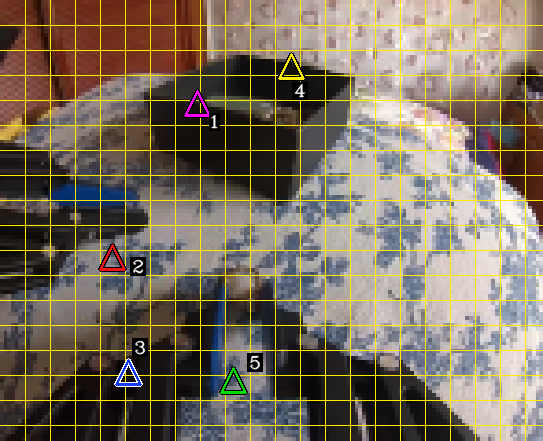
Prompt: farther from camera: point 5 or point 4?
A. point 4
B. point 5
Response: A

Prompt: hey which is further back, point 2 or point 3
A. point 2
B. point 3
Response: A

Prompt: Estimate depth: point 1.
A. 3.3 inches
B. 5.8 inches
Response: B

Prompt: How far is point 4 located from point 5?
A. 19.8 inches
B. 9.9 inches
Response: B

